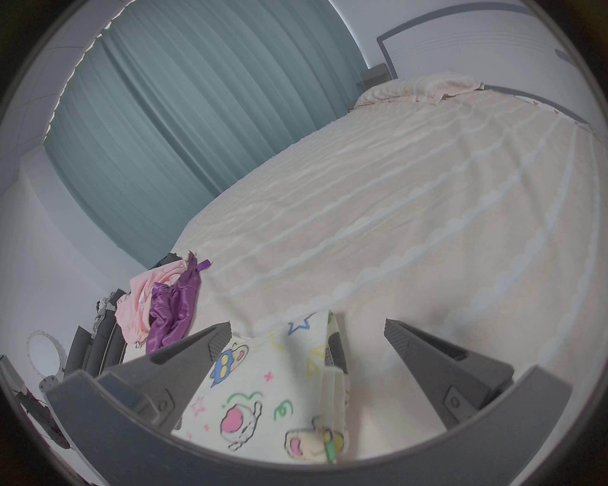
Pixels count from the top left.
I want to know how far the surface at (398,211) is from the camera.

19.1 centimetres

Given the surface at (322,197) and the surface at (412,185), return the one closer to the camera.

the surface at (412,185)

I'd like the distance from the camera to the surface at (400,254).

15.5 centimetres

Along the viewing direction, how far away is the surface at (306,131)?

121.2 centimetres

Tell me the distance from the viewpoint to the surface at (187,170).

117.9 centimetres

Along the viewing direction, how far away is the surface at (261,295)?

22.2 centimetres

